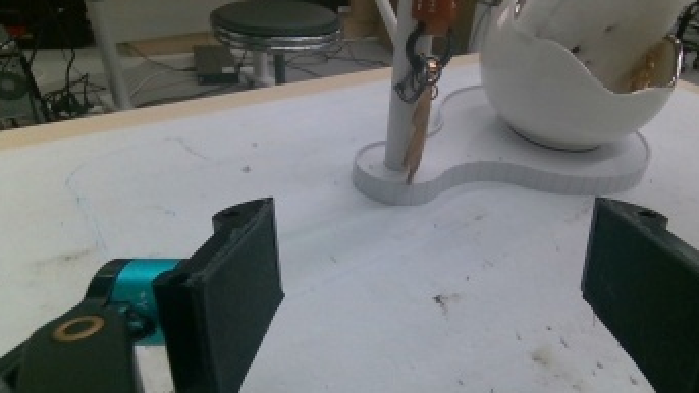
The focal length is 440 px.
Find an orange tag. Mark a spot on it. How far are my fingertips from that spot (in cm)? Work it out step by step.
Where the fingertips would meet: at (431, 251), depth ≈ 11.4 cm
Orange tag: at (433, 3), depth ≈ 21.8 cm
Forward = object depth − fingertip depth = 21.8 − 11.4 = 10.4 cm
Right of the fingertips ≈ 1.0 cm
Down from the fingertips ≈ -11.6 cm
Distance = √(forward² + right² + down²) = √(10.4² + 1.0² + (-11.6)²) = 15.6 cm
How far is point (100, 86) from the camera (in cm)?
173.9
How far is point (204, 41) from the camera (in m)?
2.143
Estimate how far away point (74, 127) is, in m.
0.309
